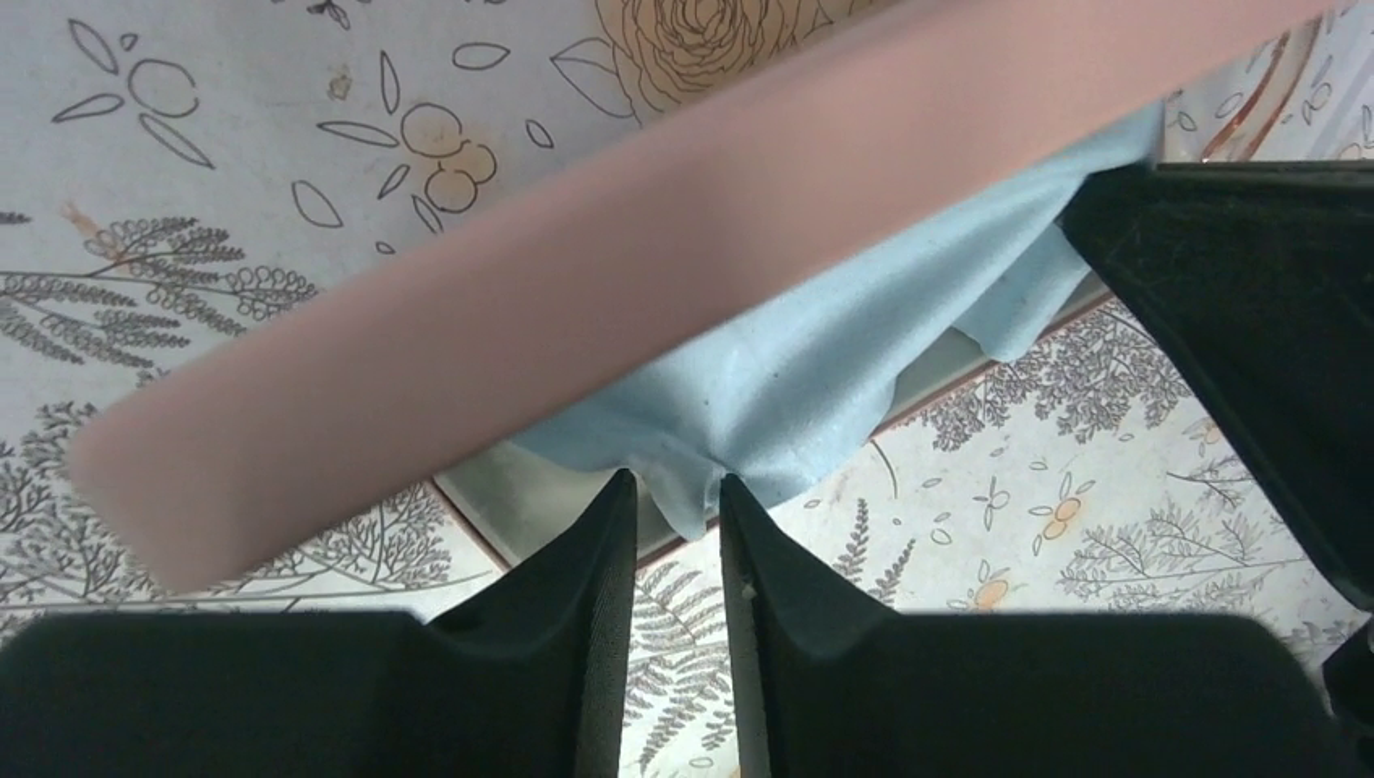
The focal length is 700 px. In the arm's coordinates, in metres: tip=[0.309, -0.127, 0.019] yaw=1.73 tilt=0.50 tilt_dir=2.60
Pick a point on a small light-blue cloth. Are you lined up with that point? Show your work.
Small light-blue cloth: at (760, 404)
Spot straight below the gripper: (680, 484)
Offset right in the picture: about 0.018 m
Offset up in the picture: about 0.016 m
Picture right, in the arm's axes = (cos(yaw), sin(yaw)) = (cos(1.73), sin(1.73)) = (-0.159, 0.987)
Picture up, in the arm's axes = (-sin(yaw), cos(yaw)) = (-0.987, -0.159)
Move = offset right * picture right + offset up * picture up = 0.018 * (-0.159, 0.987) + 0.016 * (-0.987, -0.159) = (-0.019, 0.015) m
New position = tip + move = (0.309, -0.127) + (-0.019, 0.015) = (0.290, -0.112) m
Length of the move = sqrt((-0.019)^2 + 0.015^2) = 0.024 m
Lined up (within 0.02 m)? 0.024 >= 0.02, so no
